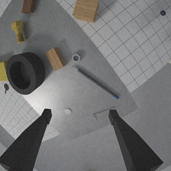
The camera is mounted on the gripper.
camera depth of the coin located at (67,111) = 30.5cm
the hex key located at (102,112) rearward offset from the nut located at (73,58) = 5.5cm
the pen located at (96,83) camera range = 25.1cm
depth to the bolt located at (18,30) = 20.4cm
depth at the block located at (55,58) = 22.6cm
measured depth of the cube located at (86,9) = 15.8cm
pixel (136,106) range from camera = 27.2cm
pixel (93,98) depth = 27.8cm
